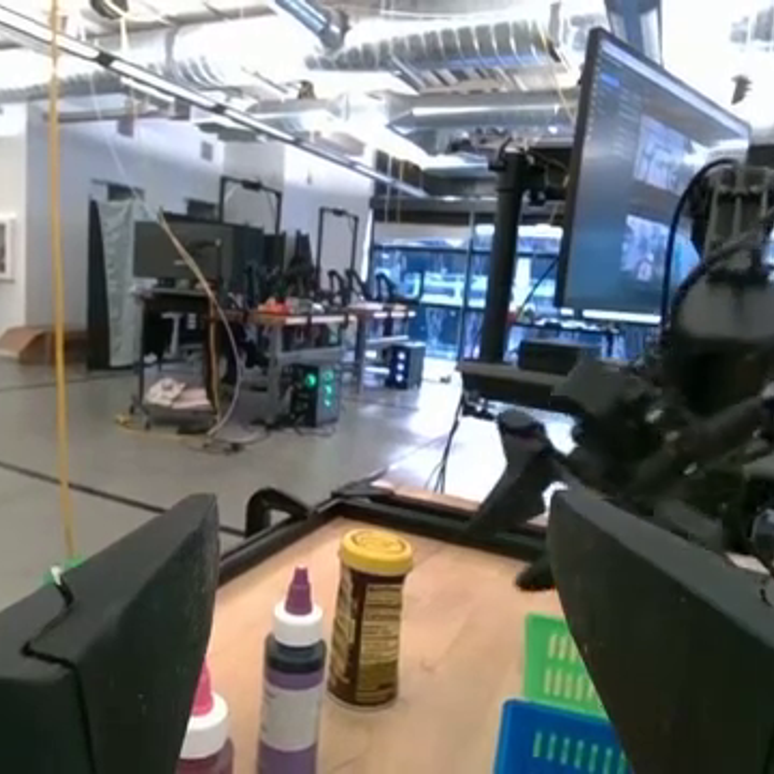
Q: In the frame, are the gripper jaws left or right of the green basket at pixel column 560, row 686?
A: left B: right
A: A
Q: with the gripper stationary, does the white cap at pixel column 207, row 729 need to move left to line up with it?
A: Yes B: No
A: B
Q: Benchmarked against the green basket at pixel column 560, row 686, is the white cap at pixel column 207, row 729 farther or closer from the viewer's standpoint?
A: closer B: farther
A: A
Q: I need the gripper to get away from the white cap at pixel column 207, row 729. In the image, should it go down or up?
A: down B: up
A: B
